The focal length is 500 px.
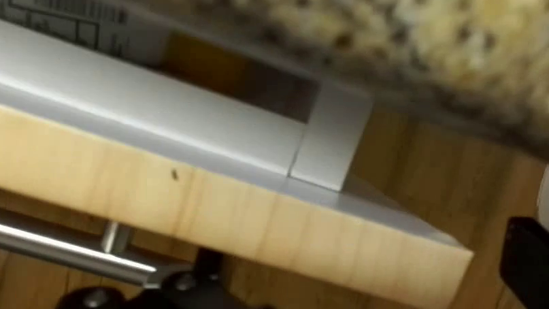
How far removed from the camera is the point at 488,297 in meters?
1.033

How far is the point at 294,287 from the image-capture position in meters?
0.972

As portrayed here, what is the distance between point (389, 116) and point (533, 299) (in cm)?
82.7

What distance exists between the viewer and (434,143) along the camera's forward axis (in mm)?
966

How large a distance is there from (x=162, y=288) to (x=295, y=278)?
0.884 m

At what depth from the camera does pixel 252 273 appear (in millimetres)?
955

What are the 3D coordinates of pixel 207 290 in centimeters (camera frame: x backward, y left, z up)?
(-11.2, 1.5, -3.1)

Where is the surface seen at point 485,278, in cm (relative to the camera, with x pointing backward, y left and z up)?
(-102.5, -43.9, -25.9)

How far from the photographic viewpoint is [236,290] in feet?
3.140

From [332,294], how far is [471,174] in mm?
364

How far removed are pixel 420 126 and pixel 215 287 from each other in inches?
35.35

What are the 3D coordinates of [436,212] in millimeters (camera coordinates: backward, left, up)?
(-988, -323, -116)

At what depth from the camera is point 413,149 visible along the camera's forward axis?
962 millimetres

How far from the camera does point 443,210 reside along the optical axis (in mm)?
989

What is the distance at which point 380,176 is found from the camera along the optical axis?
3.153 ft

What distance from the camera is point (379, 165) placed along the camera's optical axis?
3.142 ft
